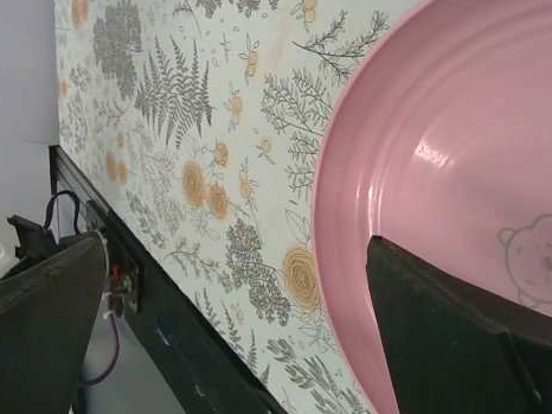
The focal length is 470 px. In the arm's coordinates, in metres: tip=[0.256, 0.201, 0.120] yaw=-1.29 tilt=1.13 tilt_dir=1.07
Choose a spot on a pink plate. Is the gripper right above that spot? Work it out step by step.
Pink plate: at (469, 150)
Going straight down, the gripper lands at: (418, 210)
Error right in the picture ≈ 0.021 m
Error up in the picture ≈ 0.028 m
Picture right, in the arm's axes = (cos(yaw), sin(yaw)) = (cos(-1.29), sin(-1.29)) = (0.277, -0.961)
Picture up, in the arm's axes = (-sin(yaw), cos(yaw)) = (0.961, 0.277)
Move = error right × picture right + error up × picture up = 0.021 × (0.277, -0.961) + 0.028 × (0.961, 0.277) = (0.033, -0.012) m
New position = tip + move = (0.256, 0.201) + (0.033, -0.012) = (0.289, 0.189) m
Distance to move = √(0.033² + (-0.012)²) = 0.035 m
Lined up (within 0.02 m)? 0.035 ≥ 0.02, so no
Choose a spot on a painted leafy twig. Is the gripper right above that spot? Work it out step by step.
Painted leafy twig: at (172, 100)
Going straight down, the gripper lands at: (418, 210)
Error right in the picture ≈ -0.264 m
Error up in the picture ≈ 0.047 m
Picture right, in the arm's axes = (cos(yaw), sin(yaw)) = (cos(-1.29), sin(-1.29)) = (0.277, -0.961)
Picture up, in the arm's axes = (-sin(yaw), cos(yaw)) = (0.961, 0.277)
Move = error right × picture right + error up × picture up = -0.264 × (0.277, -0.961) + 0.047 × (0.961, 0.277) = (-0.028, 0.267) m
New position = tip + move = (0.256, 0.201) + (-0.028, 0.267) = (0.228, 0.468) m
Distance to move = √((-0.028)² + 0.267²) = 0.268 m
Lined up (within 0.02 m)? 0.268 ≥ 0.02, so no
